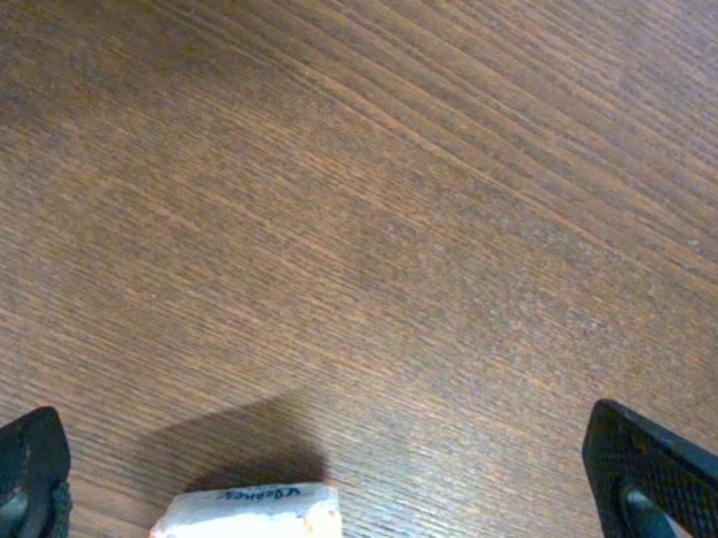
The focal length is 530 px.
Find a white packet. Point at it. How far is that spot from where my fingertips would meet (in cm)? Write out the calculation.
Where the fingertips would meet: pixel (324, 434), depth ≈ 9.5 cm
White packet: pixel (290, 511), depth ≈ 14.9 cm
Forward = object depth - fingertip depth = 14.9 - 9.5 = 5.4 cm
Right of the fingertips ≈ -1.0 cm
Down from the fingertips ≈ 4.1 cm
Total distance = √(forward² + right² + down²) = √(5.4² + (-1.0)² + 4.1²) = 6.9 cm
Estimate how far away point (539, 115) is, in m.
0.179
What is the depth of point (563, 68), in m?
0.180
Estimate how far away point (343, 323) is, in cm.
17.2
